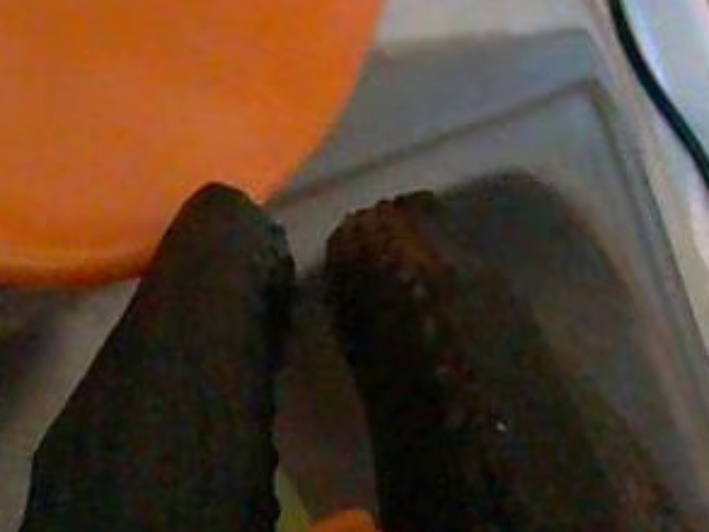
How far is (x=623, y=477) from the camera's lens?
2.68 inches

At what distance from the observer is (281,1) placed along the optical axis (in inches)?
6.17

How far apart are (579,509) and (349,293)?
34 millimetres

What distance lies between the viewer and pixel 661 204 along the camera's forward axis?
410 millimetres

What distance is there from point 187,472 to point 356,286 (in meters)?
0.031

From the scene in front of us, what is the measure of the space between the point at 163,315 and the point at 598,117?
29.2cm

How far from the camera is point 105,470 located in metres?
0.064

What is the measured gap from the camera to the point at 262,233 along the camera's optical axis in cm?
9.4

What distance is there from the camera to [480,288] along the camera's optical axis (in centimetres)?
8.1

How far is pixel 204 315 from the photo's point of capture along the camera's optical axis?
0.251 ft

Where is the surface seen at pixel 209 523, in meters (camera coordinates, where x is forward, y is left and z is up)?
(0.063, 0.009, -0.016)

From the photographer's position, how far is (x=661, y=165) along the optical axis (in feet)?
1.371

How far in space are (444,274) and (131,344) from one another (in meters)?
0.026

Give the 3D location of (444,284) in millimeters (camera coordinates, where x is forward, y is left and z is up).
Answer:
(80, -7, -1)

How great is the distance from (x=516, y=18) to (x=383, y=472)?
251mm

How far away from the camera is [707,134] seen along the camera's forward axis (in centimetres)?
41.9

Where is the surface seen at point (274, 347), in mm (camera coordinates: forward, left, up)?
(82, 7, -7)
